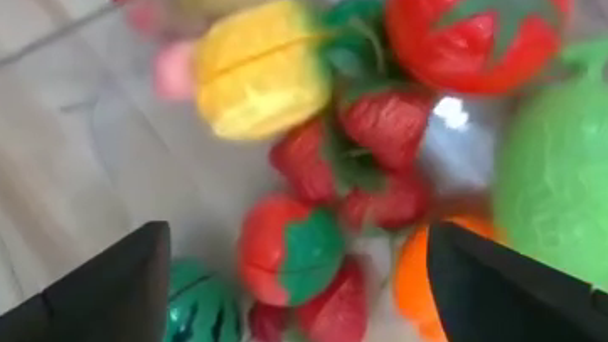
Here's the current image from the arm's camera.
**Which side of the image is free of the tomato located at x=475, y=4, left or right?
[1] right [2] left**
[2] left

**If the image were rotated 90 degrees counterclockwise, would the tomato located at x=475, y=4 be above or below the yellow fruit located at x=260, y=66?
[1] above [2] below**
[1] above

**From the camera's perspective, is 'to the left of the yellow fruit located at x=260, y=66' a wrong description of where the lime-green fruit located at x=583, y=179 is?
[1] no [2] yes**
[2] yes

